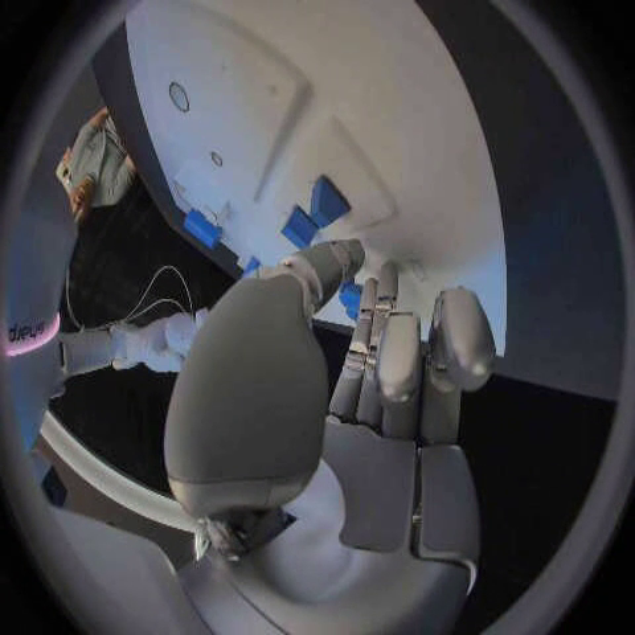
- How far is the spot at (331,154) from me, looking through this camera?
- 0.08 m
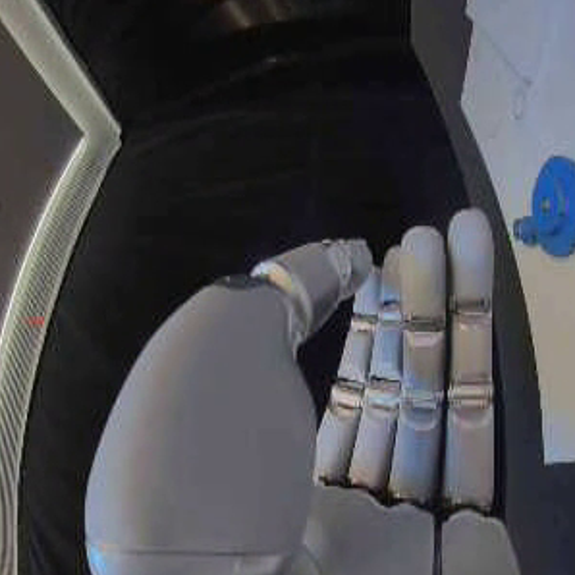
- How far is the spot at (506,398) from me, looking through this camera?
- 0.22 m
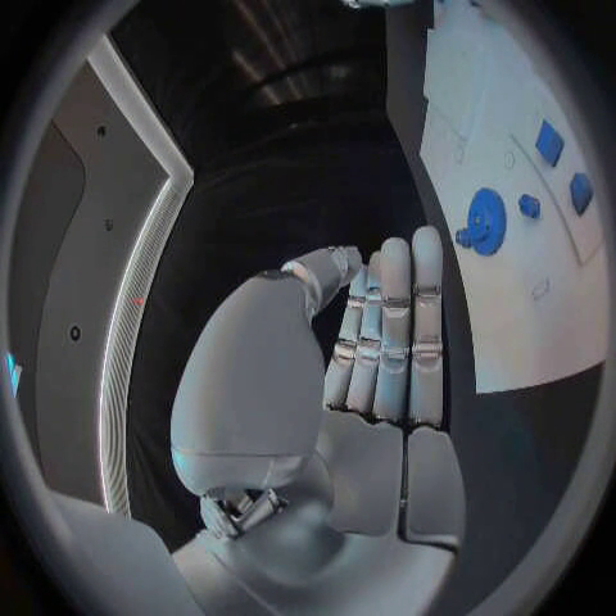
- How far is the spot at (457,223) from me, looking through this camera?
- 0.19 m
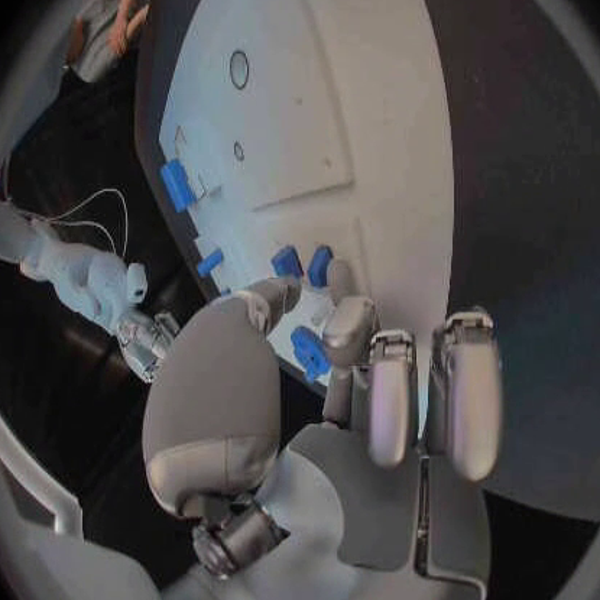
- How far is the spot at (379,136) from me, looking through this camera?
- 0.08 m
